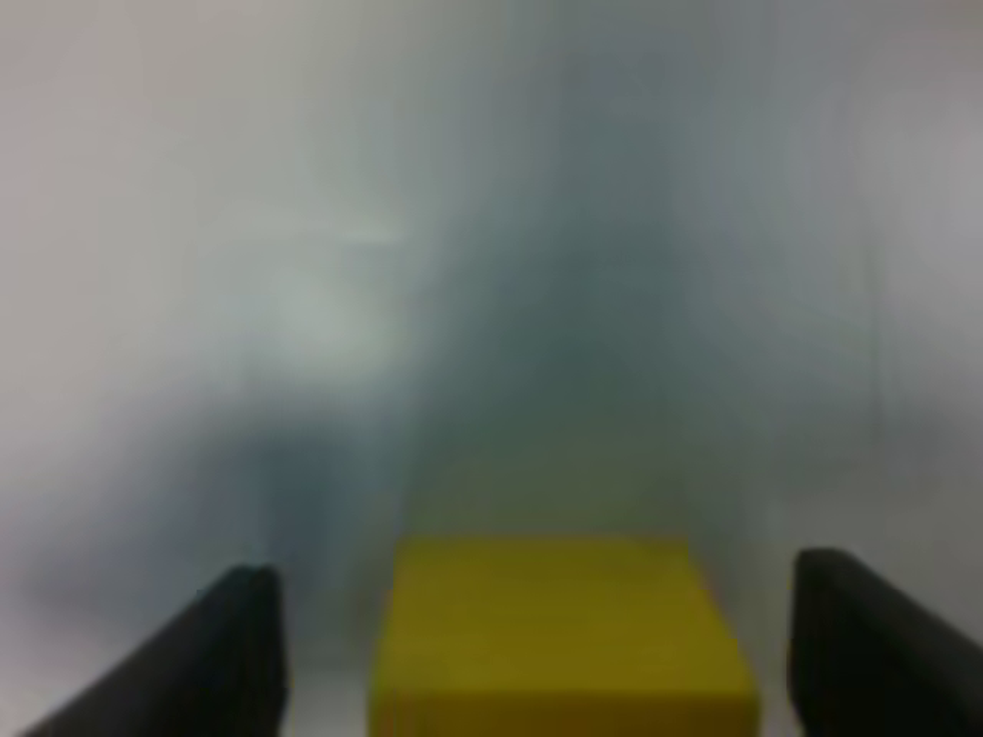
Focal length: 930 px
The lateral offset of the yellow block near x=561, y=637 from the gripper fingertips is 0.004 m right.
